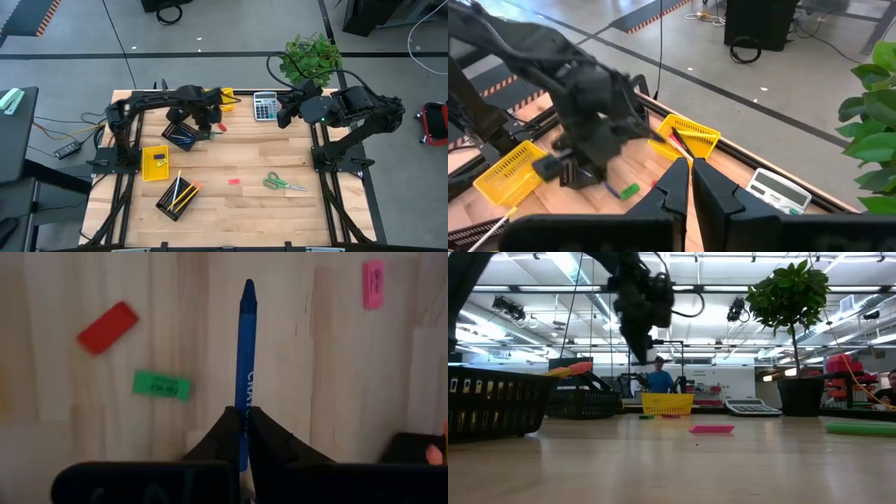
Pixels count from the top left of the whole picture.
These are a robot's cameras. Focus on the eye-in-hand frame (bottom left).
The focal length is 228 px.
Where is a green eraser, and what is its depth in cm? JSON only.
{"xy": [161, 383], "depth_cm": 20.1}
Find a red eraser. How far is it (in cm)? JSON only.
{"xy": [107, 326], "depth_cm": 18.5}
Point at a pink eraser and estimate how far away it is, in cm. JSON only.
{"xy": [373, 283], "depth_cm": 24.8}
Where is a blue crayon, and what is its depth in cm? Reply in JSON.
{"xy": [245, 343], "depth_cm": 9.3}
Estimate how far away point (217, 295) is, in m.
0.21
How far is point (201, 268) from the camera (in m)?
0.20
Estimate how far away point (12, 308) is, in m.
0.17
